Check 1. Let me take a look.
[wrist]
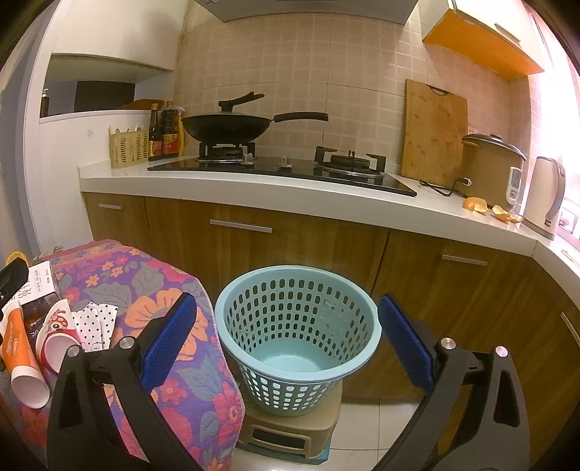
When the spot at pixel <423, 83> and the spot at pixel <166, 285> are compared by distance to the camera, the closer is the spot at pixel <166, 285>.
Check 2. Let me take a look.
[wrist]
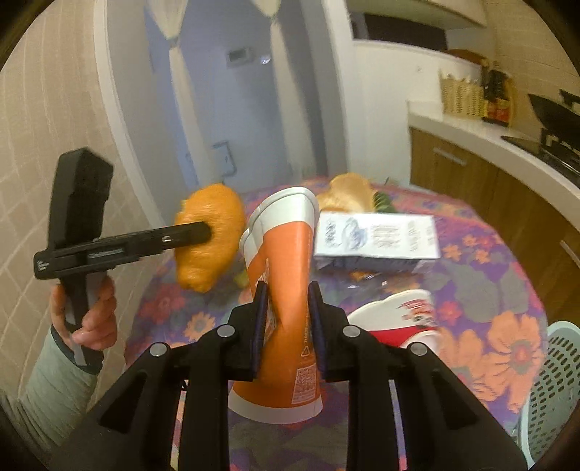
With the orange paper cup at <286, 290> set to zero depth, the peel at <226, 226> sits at 0.098 m.
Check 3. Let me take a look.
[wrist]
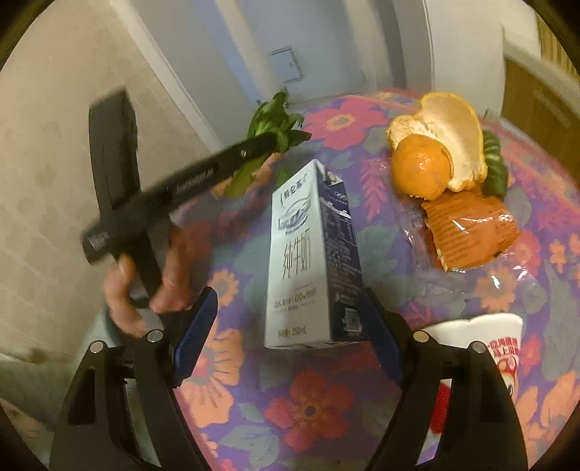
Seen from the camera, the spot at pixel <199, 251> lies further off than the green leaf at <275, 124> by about 0.063 m.
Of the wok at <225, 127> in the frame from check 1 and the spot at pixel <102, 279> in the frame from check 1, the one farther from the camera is the wok at <225, 127> in the frame from check 1.
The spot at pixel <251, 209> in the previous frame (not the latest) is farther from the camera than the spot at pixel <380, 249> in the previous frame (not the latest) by 0.237 m.
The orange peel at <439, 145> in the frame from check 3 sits 0.140 m from the camera.
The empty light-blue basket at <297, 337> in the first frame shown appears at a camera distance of 0.510 m.
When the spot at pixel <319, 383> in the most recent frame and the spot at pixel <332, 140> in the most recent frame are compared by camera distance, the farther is the spot at pixel <332, 140> in the most recent frame.
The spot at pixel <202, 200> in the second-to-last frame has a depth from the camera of 0.191 m.
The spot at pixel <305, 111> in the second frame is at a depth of 0.891 m.
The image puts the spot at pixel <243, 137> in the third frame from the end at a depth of 0.655 m.
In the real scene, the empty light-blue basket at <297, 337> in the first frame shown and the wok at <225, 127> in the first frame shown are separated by 0.617 m, point to point.
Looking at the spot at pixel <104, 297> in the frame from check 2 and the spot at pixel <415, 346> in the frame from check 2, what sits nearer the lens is the spot at pixel <415, 346> in the frame from check 2.
